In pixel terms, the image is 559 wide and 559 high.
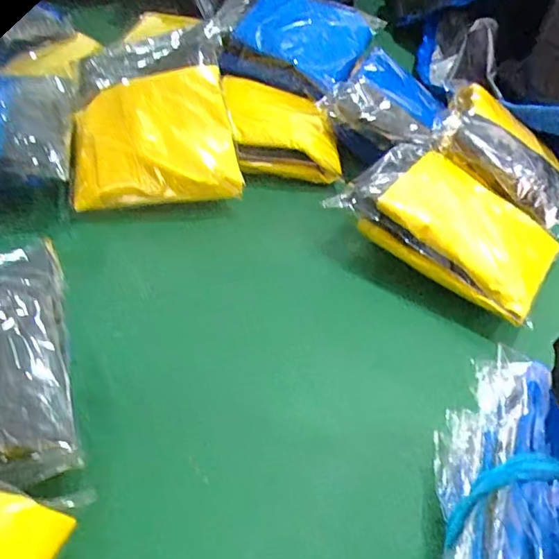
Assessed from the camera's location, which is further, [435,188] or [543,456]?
[435,188]

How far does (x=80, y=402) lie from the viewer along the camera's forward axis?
0.498 metres

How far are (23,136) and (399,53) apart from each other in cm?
88.3

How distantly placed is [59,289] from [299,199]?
14.89 inches

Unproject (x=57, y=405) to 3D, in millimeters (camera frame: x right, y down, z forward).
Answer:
(-181, 103, 431)

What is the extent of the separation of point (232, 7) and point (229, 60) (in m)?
0.137

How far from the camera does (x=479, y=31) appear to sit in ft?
3.703

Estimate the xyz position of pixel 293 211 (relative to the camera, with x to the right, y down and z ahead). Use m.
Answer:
(0.019, -0.096, 0.744)

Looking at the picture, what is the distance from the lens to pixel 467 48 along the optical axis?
45.13 inches

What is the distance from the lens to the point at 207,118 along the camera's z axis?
0.699 m

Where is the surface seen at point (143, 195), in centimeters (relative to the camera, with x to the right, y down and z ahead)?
(-17.4, -10.7, 67.4)

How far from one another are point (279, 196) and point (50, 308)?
1.248 feet

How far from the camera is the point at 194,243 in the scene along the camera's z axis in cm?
68.4

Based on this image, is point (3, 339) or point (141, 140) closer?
point (3, 339)

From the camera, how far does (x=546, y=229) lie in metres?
0.744

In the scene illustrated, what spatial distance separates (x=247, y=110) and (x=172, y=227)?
0.677 ft

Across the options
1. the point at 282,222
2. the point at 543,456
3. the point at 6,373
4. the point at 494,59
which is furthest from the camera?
the point at 494,59

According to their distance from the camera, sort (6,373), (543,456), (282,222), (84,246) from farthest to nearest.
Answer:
(282,222) → (84,246) → (6,373) → (543,456)

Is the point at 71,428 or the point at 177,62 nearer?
the point at 71,428

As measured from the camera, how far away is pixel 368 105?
2.571ft

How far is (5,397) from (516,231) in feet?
2.104

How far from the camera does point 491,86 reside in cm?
112.2

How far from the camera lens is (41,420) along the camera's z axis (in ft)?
1.370
